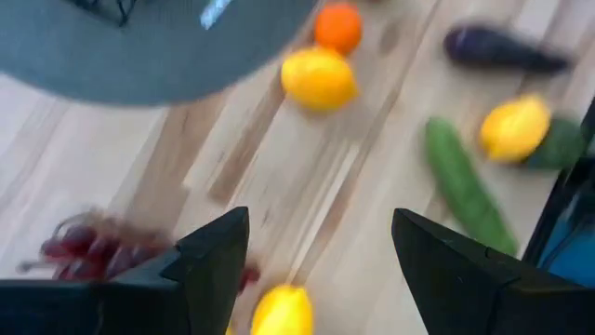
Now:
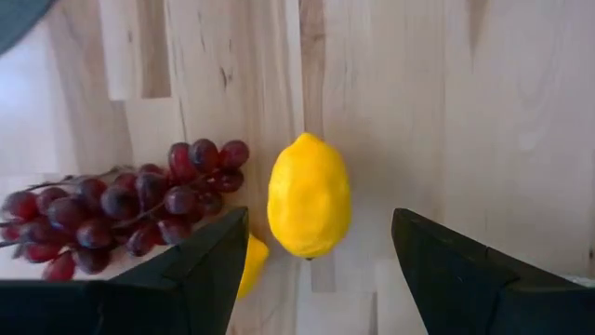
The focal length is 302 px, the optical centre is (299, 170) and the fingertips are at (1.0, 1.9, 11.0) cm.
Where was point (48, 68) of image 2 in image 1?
[149, 139]
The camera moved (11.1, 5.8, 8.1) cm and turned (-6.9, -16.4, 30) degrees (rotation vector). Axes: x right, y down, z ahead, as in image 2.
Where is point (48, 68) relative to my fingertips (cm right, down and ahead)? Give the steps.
In image 1: (149, 139)
Lens distortion: small
With the camera's turn undone = (149, 139) rotated by (6.9, 16.4, -30) degrees = (237, 160)
Shift in x = 237 - 48 = 189 px
Pixels from centre = 237 - 299 = -62 px
Depth = (focal length * move right - pixels from centre * move ahead) / shift = (302 * 11.1 - (-62) * 8.1) / 189 = (3352.2 - (-502.2)) / 189 = 3854.4 / 189 = 20.4 cm
Right of the camera ≈ -17.2 cm
Down from the camera ≈ -7.0 cm
Offset = (right, down, depth) - fingertips = (-17.2, -7.0, 20.4) - (1.0, 1.9, 11.0) = (-18.2, -8.9, 9.4) cm
Is that point where the fingertips would close? no
